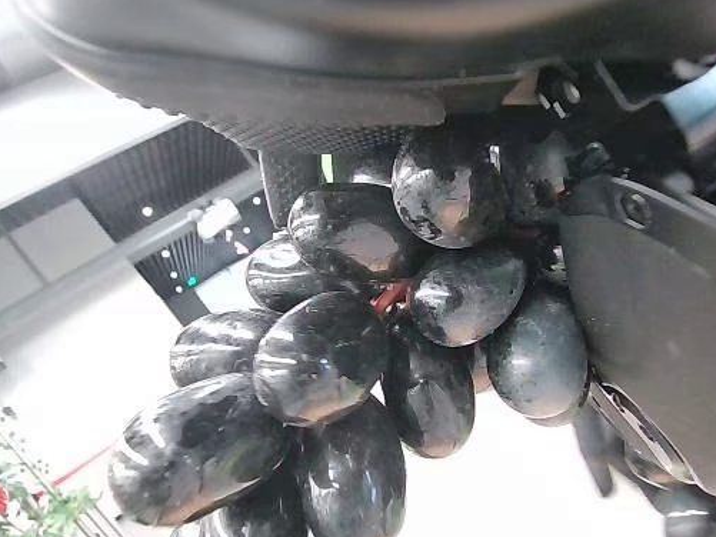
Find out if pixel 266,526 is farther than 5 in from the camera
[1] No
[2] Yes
[1]
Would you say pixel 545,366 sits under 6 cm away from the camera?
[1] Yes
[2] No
[2]
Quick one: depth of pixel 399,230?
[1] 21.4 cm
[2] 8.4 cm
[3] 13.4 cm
[2]
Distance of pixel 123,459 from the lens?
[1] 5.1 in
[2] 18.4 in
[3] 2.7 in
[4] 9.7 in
[3]
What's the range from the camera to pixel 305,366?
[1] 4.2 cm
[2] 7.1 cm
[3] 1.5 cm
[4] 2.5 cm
[2]
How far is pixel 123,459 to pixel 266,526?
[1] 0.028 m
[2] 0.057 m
[1]
